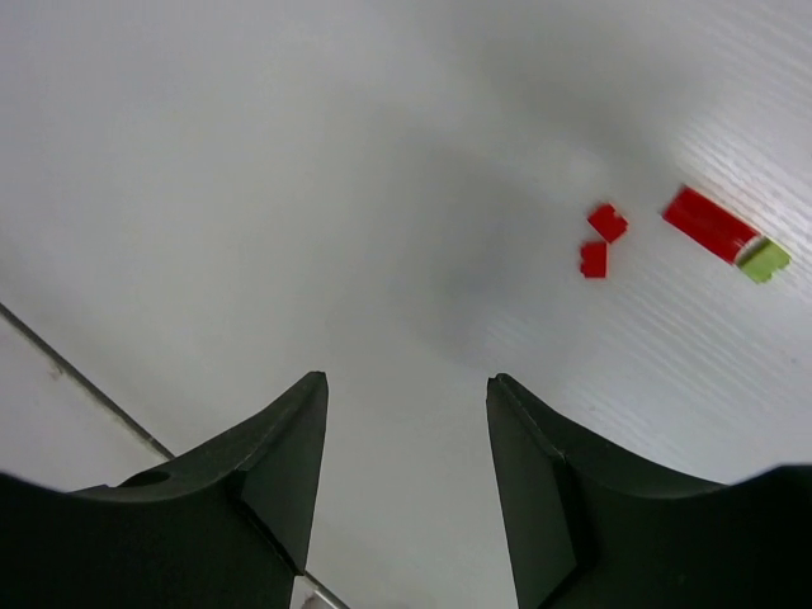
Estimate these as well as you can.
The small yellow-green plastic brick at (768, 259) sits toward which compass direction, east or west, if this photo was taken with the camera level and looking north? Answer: east
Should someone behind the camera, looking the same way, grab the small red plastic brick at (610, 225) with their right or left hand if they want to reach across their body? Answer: left
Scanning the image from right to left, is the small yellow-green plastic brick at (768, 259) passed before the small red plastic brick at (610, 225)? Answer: yes
